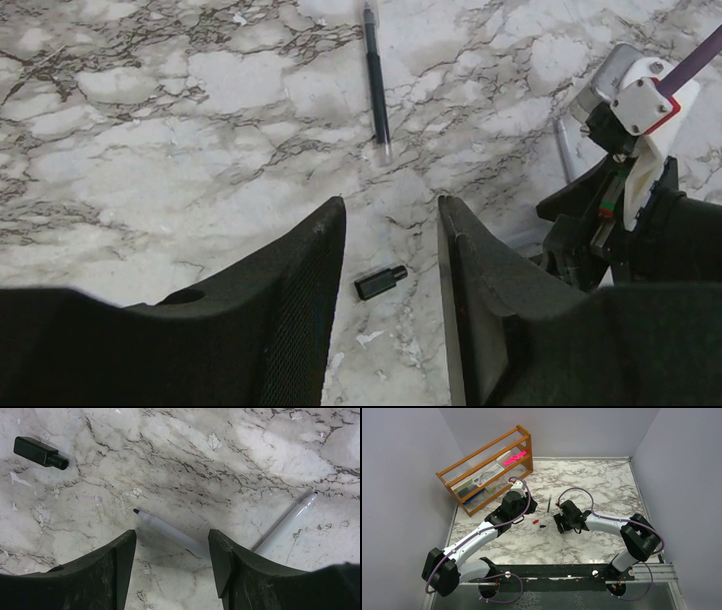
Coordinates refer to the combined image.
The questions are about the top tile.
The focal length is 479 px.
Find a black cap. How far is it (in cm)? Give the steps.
Location: (380, 282)
Edges: (357, 292), (406, 271)
Size in pixels = sqrt((406 - 357)^2 + (292 - 271)^2) = 53 px
Actual size ≈ 3.4 cm
Depth = focal length * actual size / size in pixels = 479 * 3.4 / 53 = 30.7 cm
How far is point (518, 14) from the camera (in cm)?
41.1
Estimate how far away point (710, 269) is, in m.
0.227
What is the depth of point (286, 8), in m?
0.328
